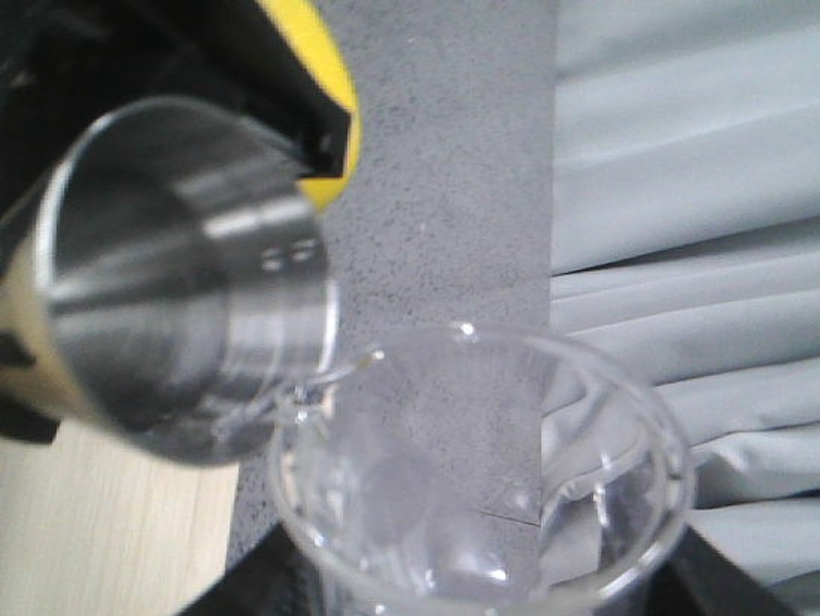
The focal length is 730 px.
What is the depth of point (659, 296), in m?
0.554
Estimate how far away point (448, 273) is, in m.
0.451
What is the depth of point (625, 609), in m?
0.097
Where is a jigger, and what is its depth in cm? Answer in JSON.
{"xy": [167, 294], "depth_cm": 11.1}
